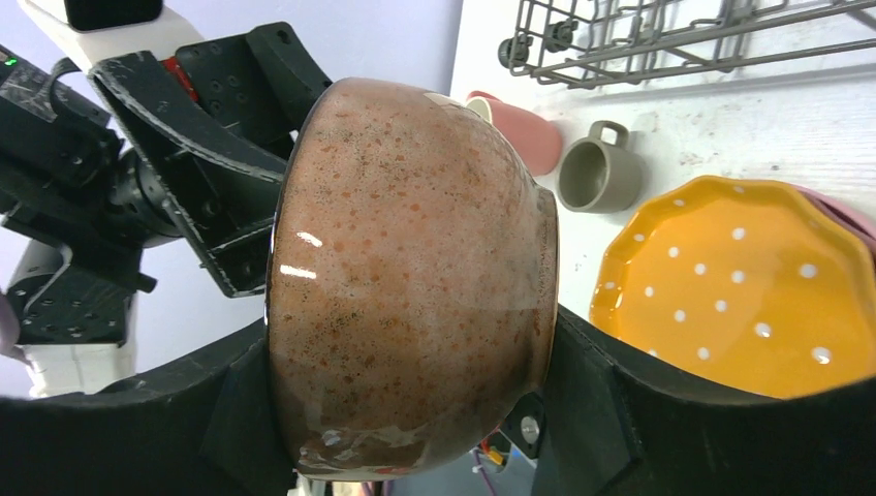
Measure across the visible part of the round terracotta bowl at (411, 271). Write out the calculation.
Physical span ~ 6.9 cm
Opposite edges: (269, 276), (556, 289)
Span in the image = sqrt((556 - 269)**2 + (289 - 276)**2) = 287 px
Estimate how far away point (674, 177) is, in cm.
37.6
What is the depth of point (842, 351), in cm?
22.4
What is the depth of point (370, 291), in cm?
9.4
